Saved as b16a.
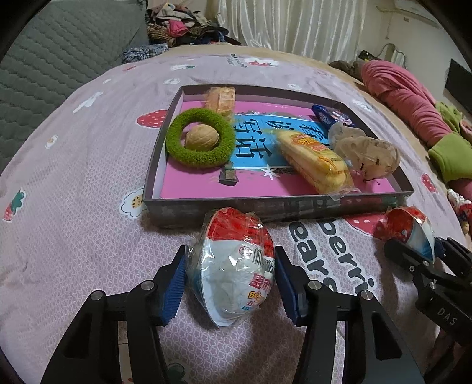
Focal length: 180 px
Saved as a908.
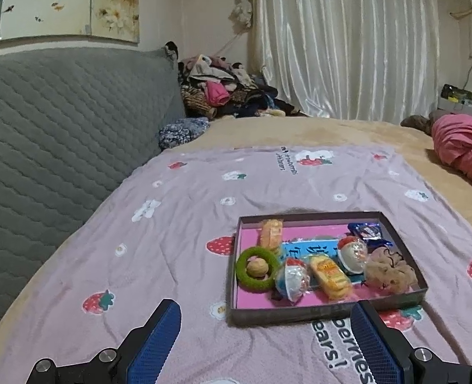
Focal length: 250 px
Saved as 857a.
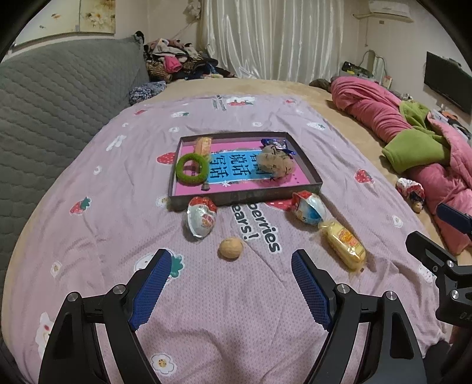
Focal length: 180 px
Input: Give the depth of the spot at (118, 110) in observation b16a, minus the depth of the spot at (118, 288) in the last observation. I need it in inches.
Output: 6.9
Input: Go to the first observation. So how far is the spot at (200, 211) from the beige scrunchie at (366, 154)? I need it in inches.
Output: 6.9
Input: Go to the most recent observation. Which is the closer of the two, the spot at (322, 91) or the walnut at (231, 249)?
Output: walnut at (231, 249)
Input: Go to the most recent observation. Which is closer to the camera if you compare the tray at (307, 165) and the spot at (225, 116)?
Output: tray at (307, 165)
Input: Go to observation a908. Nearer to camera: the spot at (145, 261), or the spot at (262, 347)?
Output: spot at (262, 347)
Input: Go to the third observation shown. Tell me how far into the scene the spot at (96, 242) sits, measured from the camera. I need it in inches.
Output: 10.3
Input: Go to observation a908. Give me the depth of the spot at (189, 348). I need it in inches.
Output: 11.1
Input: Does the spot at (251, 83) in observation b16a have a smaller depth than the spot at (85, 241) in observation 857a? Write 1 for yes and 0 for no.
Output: 0
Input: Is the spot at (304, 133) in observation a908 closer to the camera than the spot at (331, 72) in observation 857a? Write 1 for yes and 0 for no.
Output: 1
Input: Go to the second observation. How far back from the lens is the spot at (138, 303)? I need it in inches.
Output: 14.1
